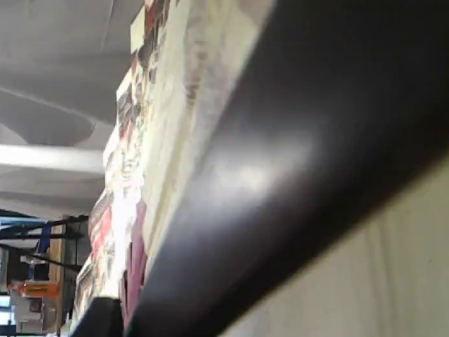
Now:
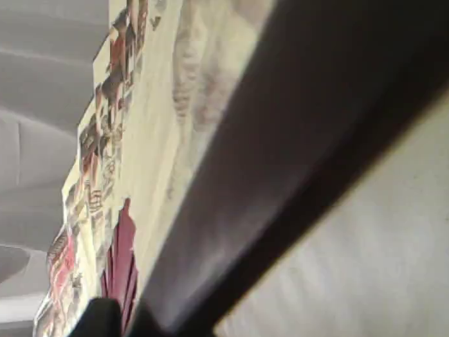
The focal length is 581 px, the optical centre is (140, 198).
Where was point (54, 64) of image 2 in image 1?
out of view
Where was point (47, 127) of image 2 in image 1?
out of view
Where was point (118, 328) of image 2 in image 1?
on the gripper
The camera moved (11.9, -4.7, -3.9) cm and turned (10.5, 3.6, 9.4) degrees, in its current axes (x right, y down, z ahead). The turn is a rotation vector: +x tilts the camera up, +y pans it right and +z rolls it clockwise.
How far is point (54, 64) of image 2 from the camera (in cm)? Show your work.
In image 1: out of view, so can't triangulate
Depth by eye ≈ 142.5 cm
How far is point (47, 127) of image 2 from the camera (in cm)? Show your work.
In image 1: out of view, so can't triangulate
Depth by eye ≈ 165.8 cm
